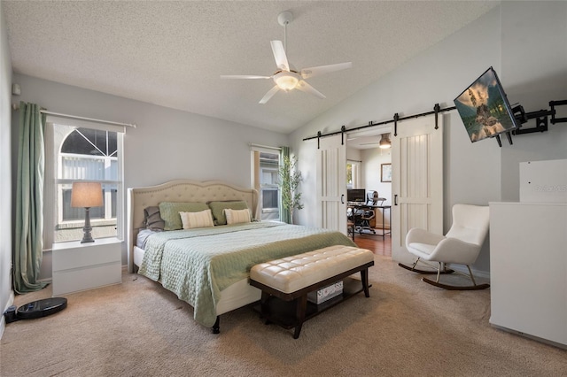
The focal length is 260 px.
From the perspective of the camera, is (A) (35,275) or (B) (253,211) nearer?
(A) (35,275)

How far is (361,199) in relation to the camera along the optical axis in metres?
6.00

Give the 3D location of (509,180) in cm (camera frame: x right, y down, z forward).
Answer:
(249, -9, 286)

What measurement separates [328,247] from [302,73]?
1891 millimetres

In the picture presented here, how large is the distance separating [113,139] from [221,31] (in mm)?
2270

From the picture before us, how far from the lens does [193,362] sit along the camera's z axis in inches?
68.7

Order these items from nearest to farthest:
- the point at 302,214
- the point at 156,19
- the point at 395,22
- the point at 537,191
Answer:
the point at 537,191 → the point at 156,19 → the point at 395,22 → the point at 302,214

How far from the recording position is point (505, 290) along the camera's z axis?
6.82 ft

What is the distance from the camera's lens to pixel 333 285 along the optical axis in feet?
8.27

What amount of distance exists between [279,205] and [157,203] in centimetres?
270

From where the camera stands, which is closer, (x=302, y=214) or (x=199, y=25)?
(x=199, y=25)

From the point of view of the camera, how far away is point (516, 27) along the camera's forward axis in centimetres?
284

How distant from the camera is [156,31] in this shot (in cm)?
276

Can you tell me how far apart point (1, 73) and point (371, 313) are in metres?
3.83

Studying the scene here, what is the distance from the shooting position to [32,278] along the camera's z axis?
3.03m

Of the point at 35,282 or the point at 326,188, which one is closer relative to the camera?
the point at 35,282

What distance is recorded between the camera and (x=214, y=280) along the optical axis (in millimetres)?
2094

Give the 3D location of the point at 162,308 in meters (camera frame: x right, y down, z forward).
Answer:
(-1.18, 1.17, 2.54)

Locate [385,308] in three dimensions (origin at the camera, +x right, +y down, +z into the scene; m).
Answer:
(0.99, 1.17, 2.53)

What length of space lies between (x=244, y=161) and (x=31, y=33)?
132 inches

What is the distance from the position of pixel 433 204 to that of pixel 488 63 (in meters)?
1.98

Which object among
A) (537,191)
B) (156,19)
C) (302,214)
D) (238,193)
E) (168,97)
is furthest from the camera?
(302,214)

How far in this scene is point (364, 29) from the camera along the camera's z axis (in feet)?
10.8
